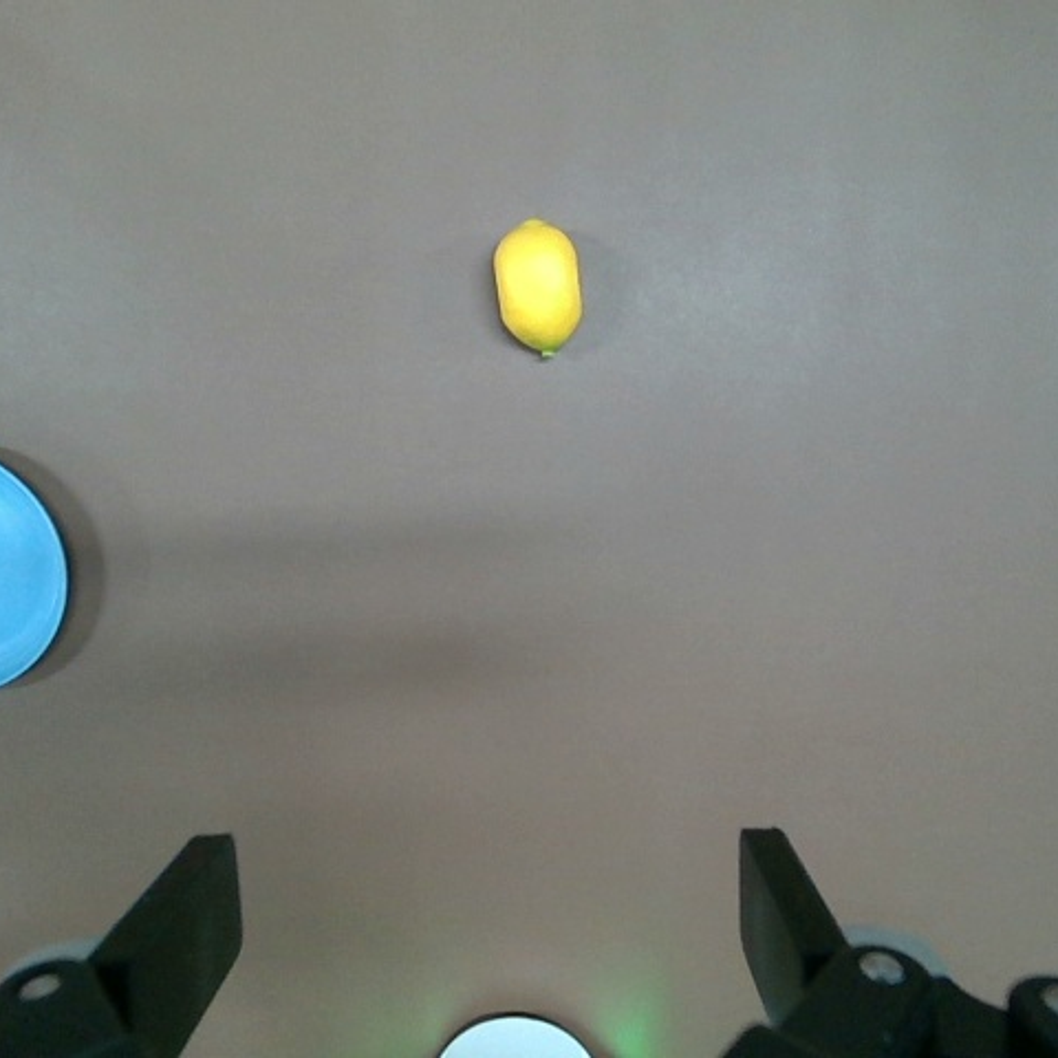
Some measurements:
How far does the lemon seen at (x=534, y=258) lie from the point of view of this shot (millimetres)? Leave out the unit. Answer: 576
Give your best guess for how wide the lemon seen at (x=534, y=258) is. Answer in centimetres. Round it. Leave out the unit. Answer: 5
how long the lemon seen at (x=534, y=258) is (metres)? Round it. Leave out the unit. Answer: 0.09
